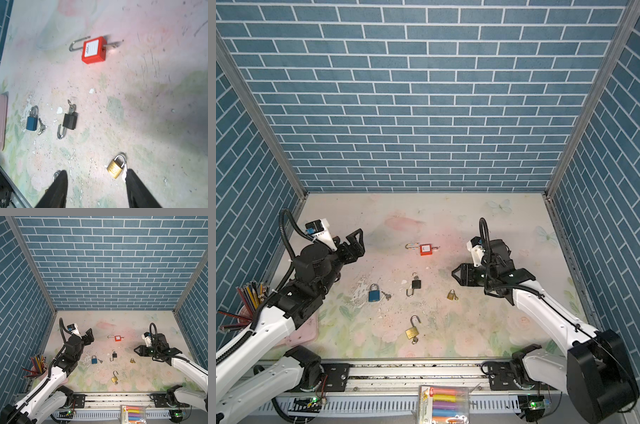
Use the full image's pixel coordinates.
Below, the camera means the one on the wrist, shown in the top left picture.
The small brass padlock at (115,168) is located 4.2 inches from the end effector's fingertips.
